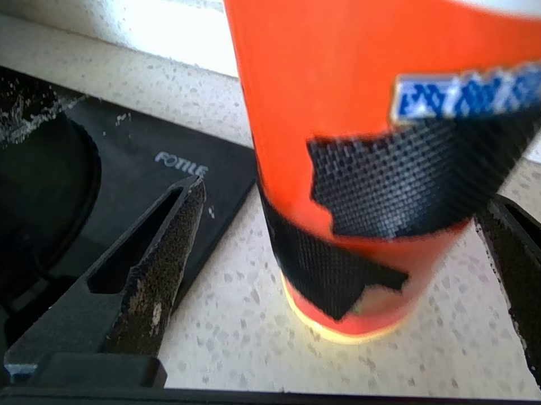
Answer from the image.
Q1. Order point [14, 107] and point [238, 143] by distance to the camera: which is closest?
A1. Point [238, 143].

Q2. Depth reading at point [493, 286], in cm? Round it.
A2. Approximately 14 centimeters.

Q3. Can you tell me which is farther away, point [116, 86] or point [271, 367]?
A3. Point [116, 86].

Q4. What's the camera depth reading for point [339, 380], in cm? Round it.
A4. Approximately 13 centimeters.

Q5. Tell me how far into the scene point [49, 234] sits, measured from the camera. Use cm. Round it.
A5. Approximately 18 centimeters.

